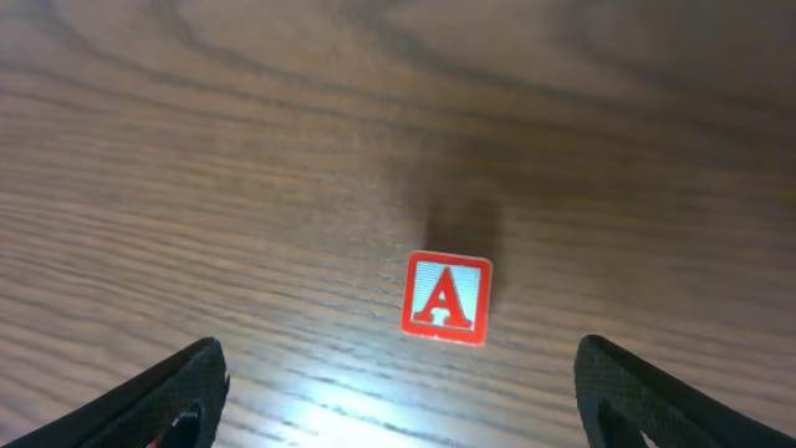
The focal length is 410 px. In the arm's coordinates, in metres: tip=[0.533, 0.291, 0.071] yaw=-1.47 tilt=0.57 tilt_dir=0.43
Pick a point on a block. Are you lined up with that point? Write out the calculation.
Block: pixel (447, 296)
Spot straight below the gripper: (420, 338)
Gap right in the image ≈ 0.009 m
Gap up in the image ≈ 0.014 m
Image right, in the arm's axes = (cos(yaw), sin(yaw)) = (cos(-1.47), sin(-1.47)) = (0.101, -0.995)
Image up, in the arm's axes = (-sin(yaw), cos(yaw)) = (0.995, 0.101)
Move = gap right · image right + gap up · image up = 0.009 · (0.101, -0.995) + 0.014 · (0.995, 0.101) = (0.015, -0.008) m
New position = tip + move = (0.533, 0.291) + (0.015, -0.008) = (0.548, 0.283) m
Length of the move = √(0.015² + (-0.008)²) = 0.017 m
Lined up (within 0.02 m)? 0.017 < 0.02, so yes
